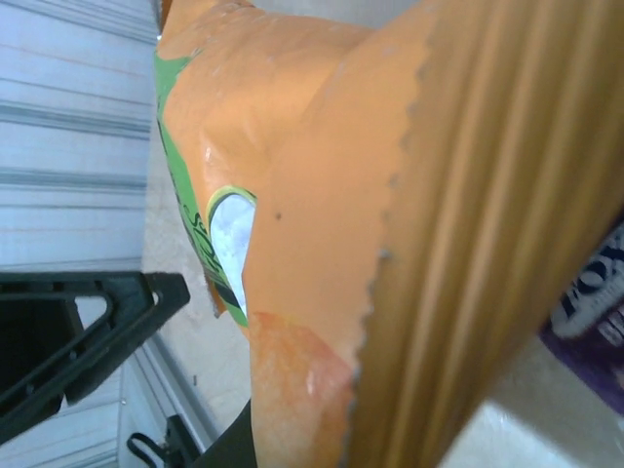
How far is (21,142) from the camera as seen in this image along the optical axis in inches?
16.76

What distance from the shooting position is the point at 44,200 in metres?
0.456

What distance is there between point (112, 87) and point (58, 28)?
0.074 meters

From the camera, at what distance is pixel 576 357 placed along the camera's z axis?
0.331 feet

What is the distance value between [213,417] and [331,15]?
0.315 m

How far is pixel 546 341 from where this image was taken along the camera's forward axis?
0.359 ft

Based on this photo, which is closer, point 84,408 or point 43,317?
point 43,317

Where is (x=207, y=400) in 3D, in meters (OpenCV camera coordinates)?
(-0.090, 0.148, 0.336)

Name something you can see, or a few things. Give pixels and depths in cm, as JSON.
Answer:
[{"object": "purple packet", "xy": [595, 318], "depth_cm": 9.5}]

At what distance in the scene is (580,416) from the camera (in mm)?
116

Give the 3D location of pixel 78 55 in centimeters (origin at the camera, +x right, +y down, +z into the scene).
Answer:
(-26.1, -19.9, 43.0)

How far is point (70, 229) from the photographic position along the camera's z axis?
48.3 cm

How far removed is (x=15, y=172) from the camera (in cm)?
43.0

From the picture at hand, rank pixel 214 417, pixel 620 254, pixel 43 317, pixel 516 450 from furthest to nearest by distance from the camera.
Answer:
pixel 214 417 > pixel 43 317 > pixel 516 450 > pixel 620 254

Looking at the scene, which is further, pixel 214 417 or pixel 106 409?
pixel 106 409

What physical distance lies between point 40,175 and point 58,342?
35.9 cm

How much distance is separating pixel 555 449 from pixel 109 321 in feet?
0.511

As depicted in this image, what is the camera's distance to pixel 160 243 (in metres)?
0.423
